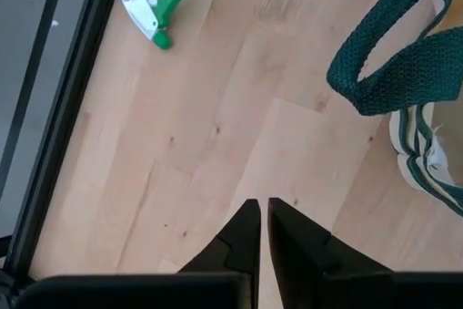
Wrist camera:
To be level with the bag at pixel (x=445, y=86), the gripper must still advance 0.008m.
Aiming the tool tip at the bag at pixel (x=445, y=86) without moving forward requires 0.064m to the right and 0.044m up.
